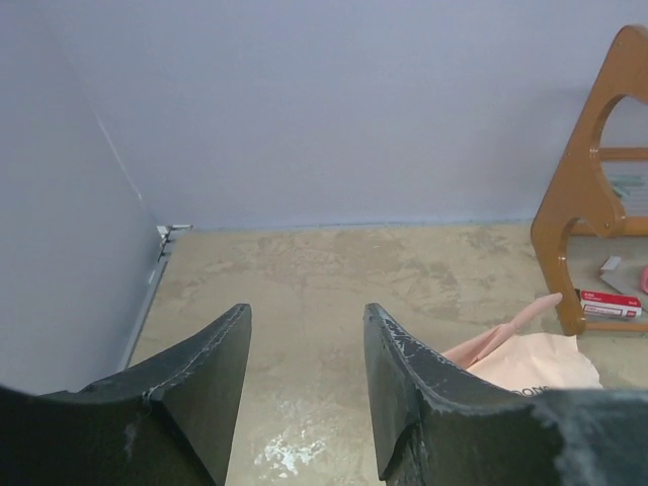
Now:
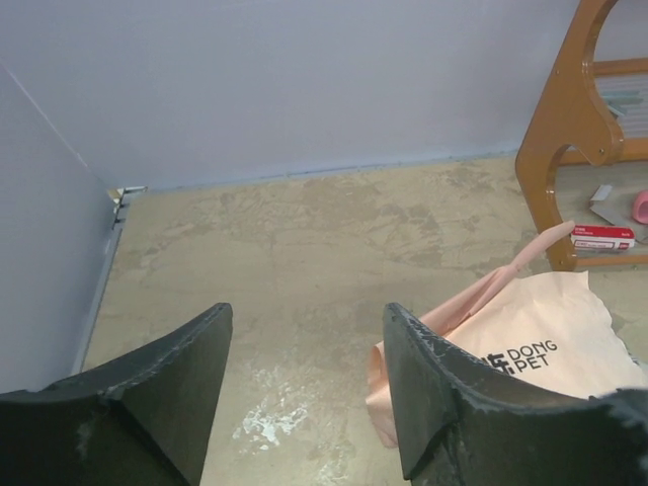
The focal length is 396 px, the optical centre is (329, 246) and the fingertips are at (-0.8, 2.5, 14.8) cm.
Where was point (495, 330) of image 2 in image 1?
[500, 375]
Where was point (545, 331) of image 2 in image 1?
[543, 380]
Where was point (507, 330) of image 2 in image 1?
[510, 376]
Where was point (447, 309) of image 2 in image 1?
[457, 352]
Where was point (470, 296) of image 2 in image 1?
[476, 344]
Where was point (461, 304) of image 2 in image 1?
[469, 350]
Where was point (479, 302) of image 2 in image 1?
[484, 350]
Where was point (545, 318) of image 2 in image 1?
[542, 370]
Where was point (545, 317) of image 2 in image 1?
[542, 369]
